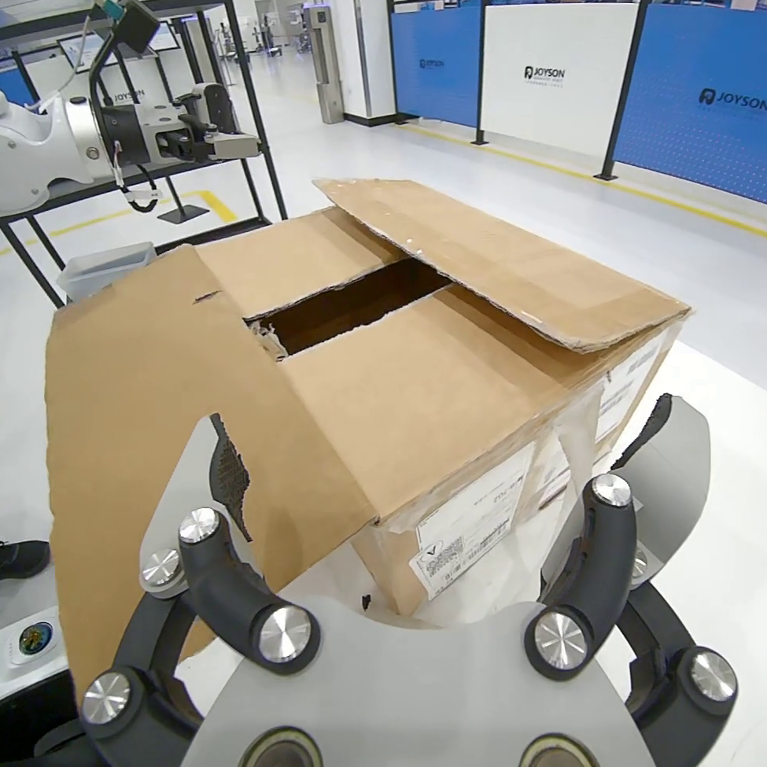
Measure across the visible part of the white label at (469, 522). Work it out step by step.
Actual span ≈ 8.6 cm
Opposite edges: (414, 571), (527, 472)
Span in pixels = √((527 - 414)² + (571 - 472)²) = 150 px
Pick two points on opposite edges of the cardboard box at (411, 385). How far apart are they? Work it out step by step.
Actual span ≈ 35.6 cm
Opposite edges: (49, 472), (679, 322)
Span in pixels = √((679 - 49)² + (472 - 322)²) = 648 px
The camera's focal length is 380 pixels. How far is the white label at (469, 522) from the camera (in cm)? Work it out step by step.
Distance = focal length × actual span / span in pixels = 380 × 8.6 / 150 = 21.8 cm
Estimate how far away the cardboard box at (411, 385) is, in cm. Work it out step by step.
Distance = focal length × actual span / span in pixels = 380 × 35.6 / 648 = 20.9 cm
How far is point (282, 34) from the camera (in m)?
3.931
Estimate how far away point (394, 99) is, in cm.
423.7
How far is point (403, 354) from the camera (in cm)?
21.7
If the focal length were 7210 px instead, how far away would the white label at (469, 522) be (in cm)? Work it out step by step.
Distance = focal length × actual span / span in pixels = 7210 × 8.6 / 150 = 413.4 cm
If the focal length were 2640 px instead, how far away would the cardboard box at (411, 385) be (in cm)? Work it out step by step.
Distance = focal length × actual span / span in pixels = 2640 × 35.6 / 648 = 145.0 cm
